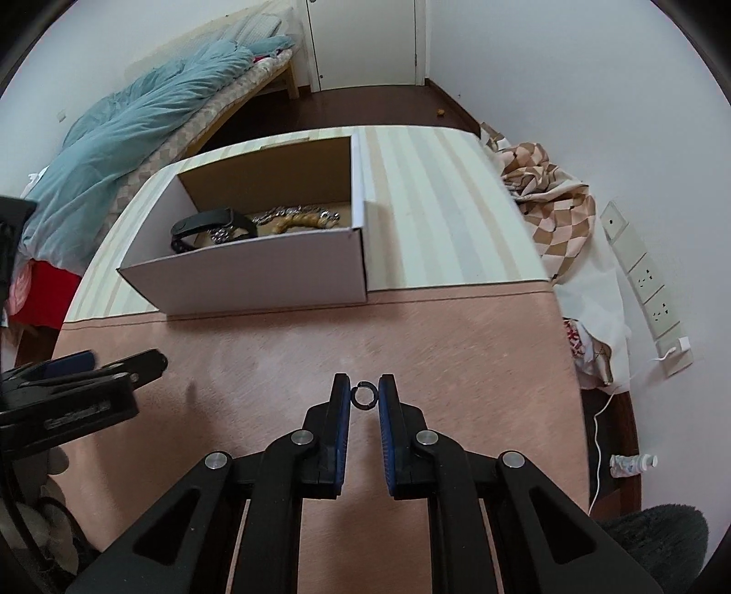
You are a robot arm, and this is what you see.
Which is at a greater distance from the camera, the checked cloth at (548, 196) or the open white box at (256, 278)?
the checked cloth
Between the pink cloth at (457, 347) and pixel (317, 98), which is nearer the lens?
the pink cloth at (457, 347)
Can you tell how much farther the camera is from the counter at (438, 210) than from pixel (203, 304), in centimetres?
5.5 cm
Along the viewing direction, how far away is pixel (485, 385), in centimetres?
16.2 cm
